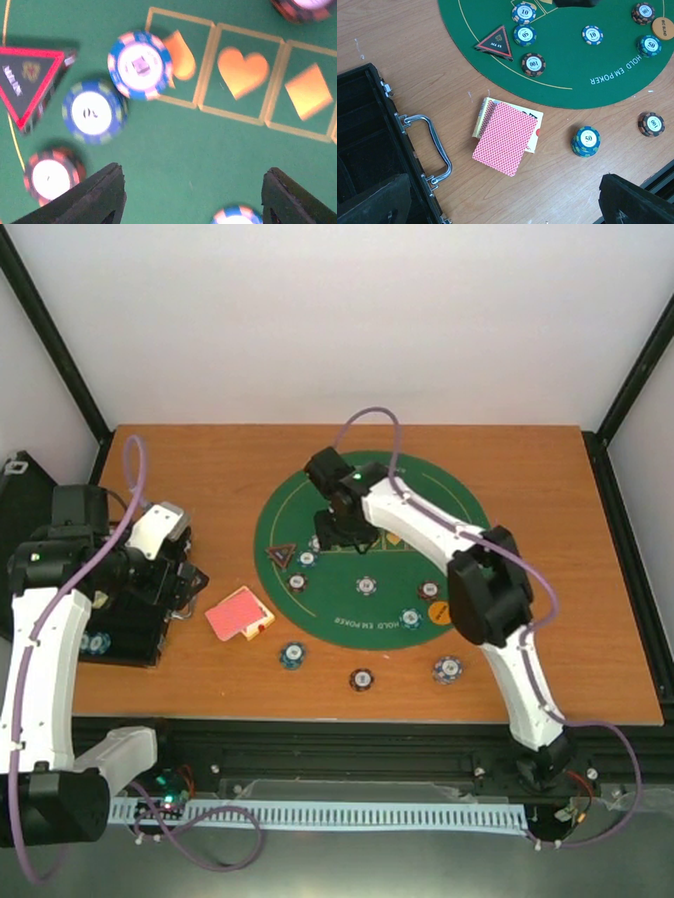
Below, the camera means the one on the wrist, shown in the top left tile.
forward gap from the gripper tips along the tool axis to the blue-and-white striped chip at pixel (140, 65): 6.7 cm.
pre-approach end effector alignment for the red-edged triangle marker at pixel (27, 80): Left by 11.0 cm, up by 1.5 cm.
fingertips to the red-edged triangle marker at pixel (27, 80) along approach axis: 6.7 cm.
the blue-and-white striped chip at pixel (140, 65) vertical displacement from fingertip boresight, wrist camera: Up by 2.5 cm.
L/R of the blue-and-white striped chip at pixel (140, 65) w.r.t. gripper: Left.
